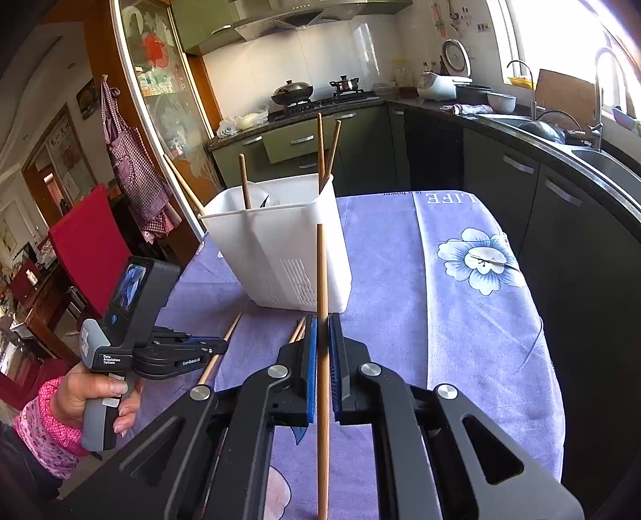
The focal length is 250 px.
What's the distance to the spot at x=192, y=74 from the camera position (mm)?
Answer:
1286 mm
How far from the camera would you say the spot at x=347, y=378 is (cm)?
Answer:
7.5 cm
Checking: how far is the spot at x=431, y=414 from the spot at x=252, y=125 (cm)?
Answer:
197.1 cm
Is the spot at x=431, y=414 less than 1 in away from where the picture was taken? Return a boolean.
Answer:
false
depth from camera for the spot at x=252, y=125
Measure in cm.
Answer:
161.1 cm
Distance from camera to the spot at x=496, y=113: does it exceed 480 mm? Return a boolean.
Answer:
true
